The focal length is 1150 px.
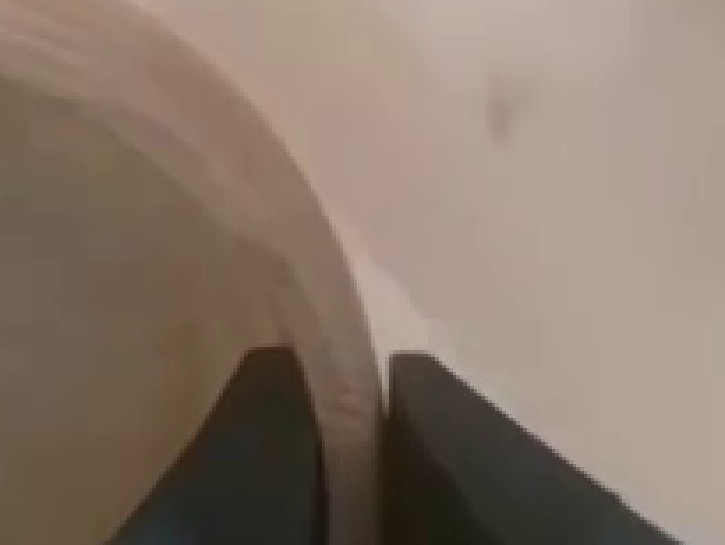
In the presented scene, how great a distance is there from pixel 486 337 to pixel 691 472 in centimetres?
7.0

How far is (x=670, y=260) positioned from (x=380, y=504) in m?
0.238

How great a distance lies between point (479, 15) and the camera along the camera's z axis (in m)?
0.301

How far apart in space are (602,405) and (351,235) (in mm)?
85

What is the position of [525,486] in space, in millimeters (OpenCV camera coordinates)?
(10, 14, 77)

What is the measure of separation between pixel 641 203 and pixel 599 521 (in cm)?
25.1

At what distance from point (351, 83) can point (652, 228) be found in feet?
0.293

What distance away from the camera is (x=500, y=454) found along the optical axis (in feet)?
0.268

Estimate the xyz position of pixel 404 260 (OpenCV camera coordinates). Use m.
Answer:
(0.011, -0.004, 0.316)

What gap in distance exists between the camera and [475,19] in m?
0.301

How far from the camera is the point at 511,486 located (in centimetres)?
7.8

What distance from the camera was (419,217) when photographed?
1.027 ft

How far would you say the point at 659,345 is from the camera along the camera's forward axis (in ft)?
1.061

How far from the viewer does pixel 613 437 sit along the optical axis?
0.330m

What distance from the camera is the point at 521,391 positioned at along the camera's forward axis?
326 millimetres

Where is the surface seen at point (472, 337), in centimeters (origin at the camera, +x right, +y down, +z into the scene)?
(2.9, 1.8, 32.2)

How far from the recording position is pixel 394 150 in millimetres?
308
